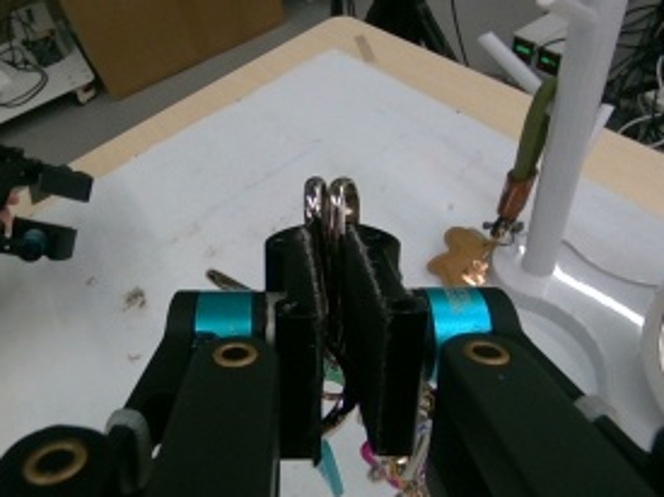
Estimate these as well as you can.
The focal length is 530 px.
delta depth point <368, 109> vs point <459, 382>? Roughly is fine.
0.46 m.
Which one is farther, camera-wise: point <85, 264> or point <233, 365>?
Point <85, 264>.
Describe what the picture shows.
A black robotic gripper with blue bands holds shiny metal rings above a white-topped table, with a white stand holding a hanging keychain on the right and another black gripper at the left edge.
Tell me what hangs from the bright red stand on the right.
The stand is white, not red, and a green strap with a brown, flat charm hangs from it.
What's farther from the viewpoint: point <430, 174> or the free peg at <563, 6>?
Point <430, 174>.
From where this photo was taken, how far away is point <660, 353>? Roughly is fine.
0.26 m.
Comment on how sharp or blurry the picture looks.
The picture is somewhat soft and low in resolution, though the main objects are still recognisable.
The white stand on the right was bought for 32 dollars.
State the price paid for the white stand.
32 dollars
